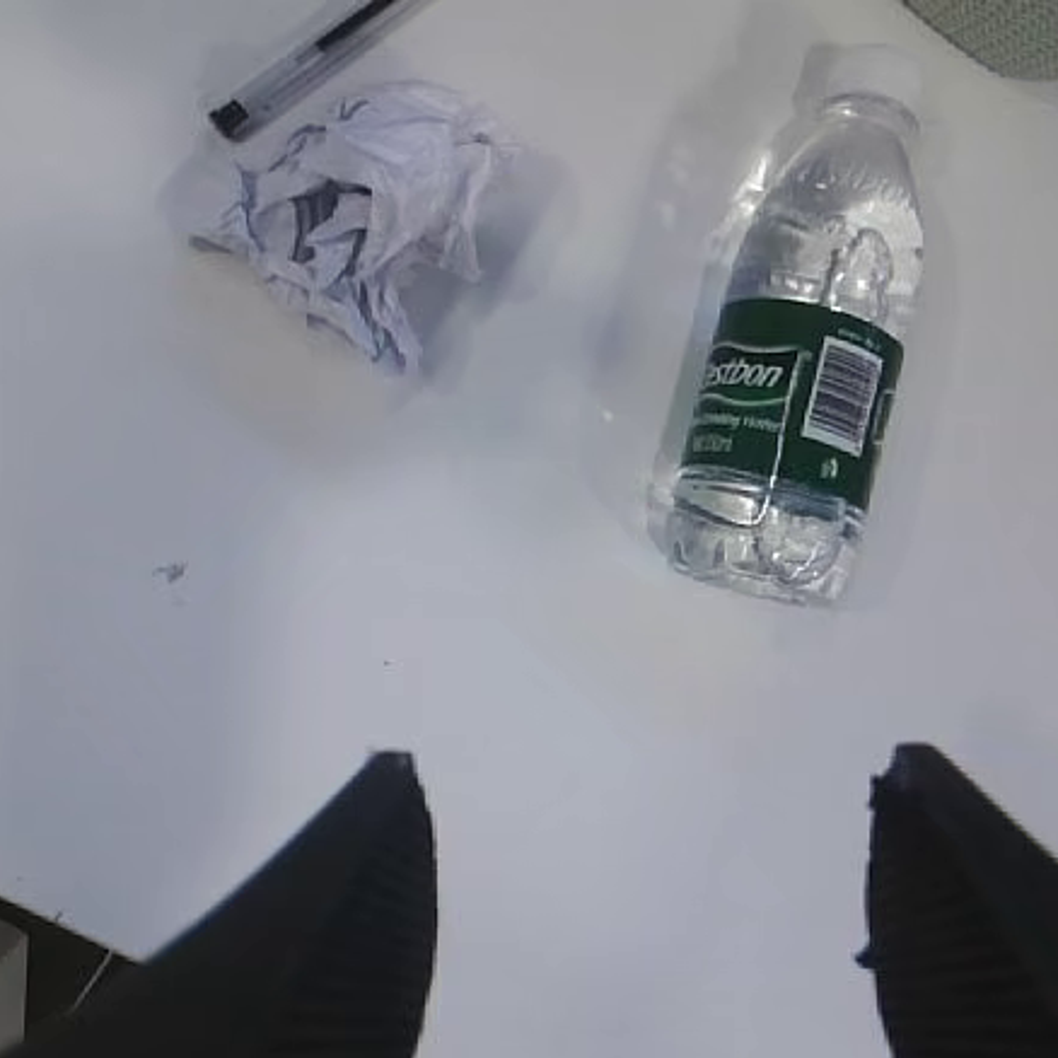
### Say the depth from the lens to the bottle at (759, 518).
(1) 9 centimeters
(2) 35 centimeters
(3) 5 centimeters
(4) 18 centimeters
(2) 35 centimeters

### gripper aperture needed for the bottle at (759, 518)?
6 centimeters

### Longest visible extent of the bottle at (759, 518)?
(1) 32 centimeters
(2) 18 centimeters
(2) 18 centimeters

